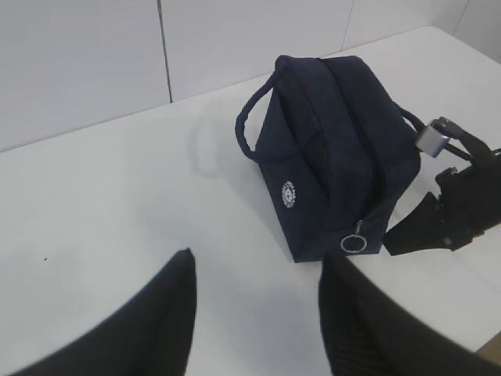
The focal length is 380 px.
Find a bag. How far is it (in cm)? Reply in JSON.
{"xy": [337, 154], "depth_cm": 38.3}
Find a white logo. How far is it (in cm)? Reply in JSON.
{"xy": [287, 188], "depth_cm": 49.0}
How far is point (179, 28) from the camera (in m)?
0.608
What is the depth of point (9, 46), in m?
0.496
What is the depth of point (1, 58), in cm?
50.2
